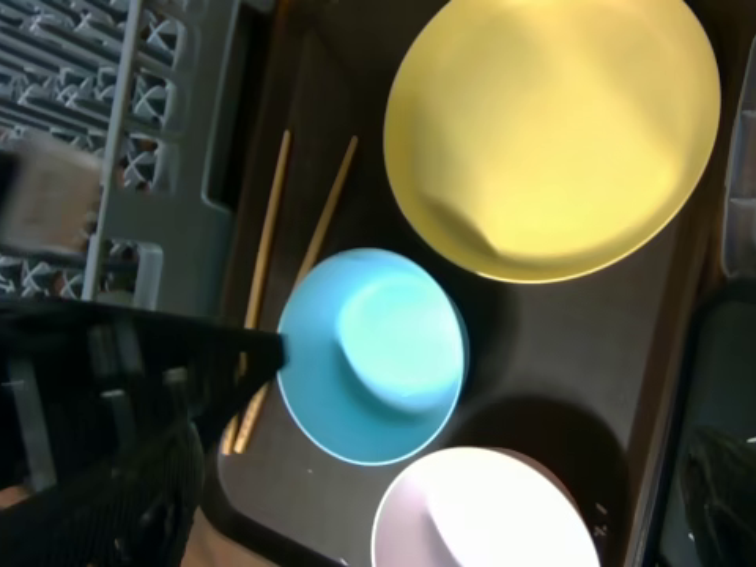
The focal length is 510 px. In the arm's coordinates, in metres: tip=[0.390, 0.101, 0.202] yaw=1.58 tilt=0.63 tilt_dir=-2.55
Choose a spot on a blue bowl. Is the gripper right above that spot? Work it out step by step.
Blue bowl: at (370, 328)
Where the gripper would land: (575, 373)
Offset right in the image ≈ -0.129 m
Offset up in the image ≈ 0.024 m
Image right, in the arm's axes = (cos(yaw), sin(yaw)) = (cos(1.58), sin(1.58)) = (-0.009, 1.000)
Image up, in the arm's axes = (-sin(yaw), cos(yaw)) = (-1.000, -0.009)
Move = offset right × image right + offset up × image up = -0.129 × (-0.009, 1.000) + 0.024 × (-1.000, -0.009) = (-0.023, -0.129) m
New position = tip + move = (0.390, 0.101) + (-0.023, -0.129) = (0.367, -0.028) m
Distance to move = √((-0.023)² + (-0.129)²) = 0.131 m
Lined up (within 0.02 m)? 0.131 ≥ 0.02, so no
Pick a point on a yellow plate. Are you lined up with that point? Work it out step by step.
Yellow plate: at (553, 104)
Where the gripper would land: (575, 373)
Offset right in the image ≈ -0.009 m
Offset up in the image ≈ 0.156 m
Image right, in the arm's axes = (cos(yaw), sin(yaw)) = (cos(1.58), sin(1.58)) = (-0.009, 1.000)
Image up, in the arm's axes = (-sin(yaw), cos(yaw)) = (-1.000, -0.009)
Move = offset right × image right + offset up × image up = -0.009 × (-0.009, 1.000) + 0.156 × (-1.000, -0.009) = (-0.156, -0.010) m
New position = tip + move = (0.390, 0.101) + (-0.156, -0.010) = (0.234, 0.091) m
Distance to move = √((-0.156)² + (-0.010)²) = 0.156 m
Lined up (within 0.02 m)? 0.156 ≥ 0.02, so no
